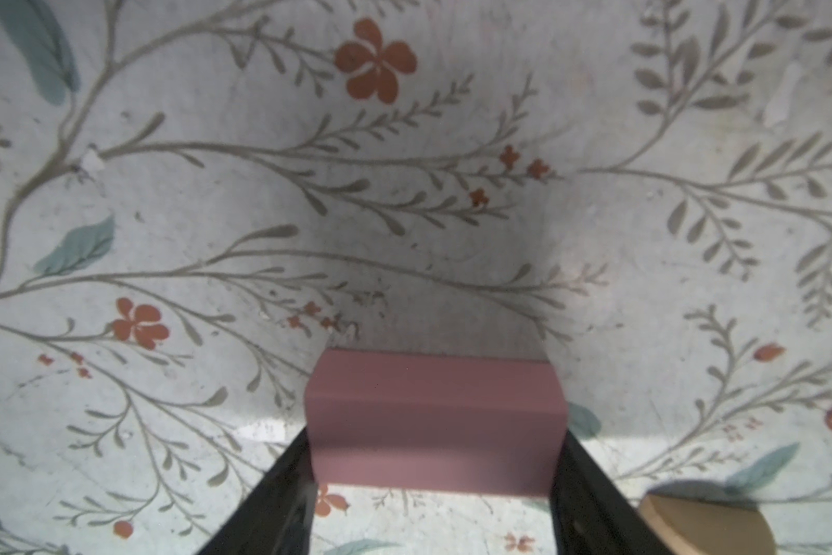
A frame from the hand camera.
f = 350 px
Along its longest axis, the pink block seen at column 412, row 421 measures 6.1 cm.
